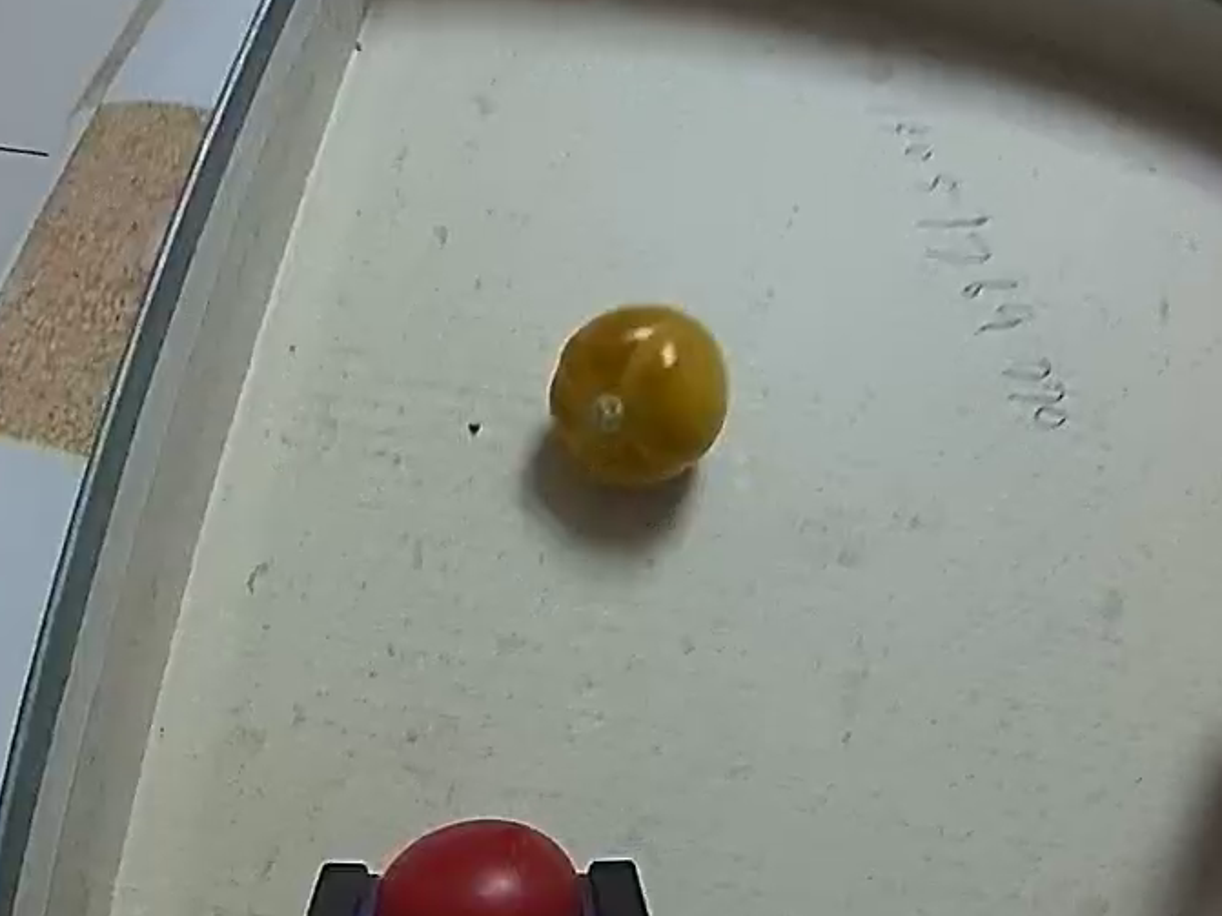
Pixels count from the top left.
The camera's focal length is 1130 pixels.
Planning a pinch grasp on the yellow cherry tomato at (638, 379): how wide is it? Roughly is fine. About 23 mm
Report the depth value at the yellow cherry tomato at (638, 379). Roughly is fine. About 137 mm
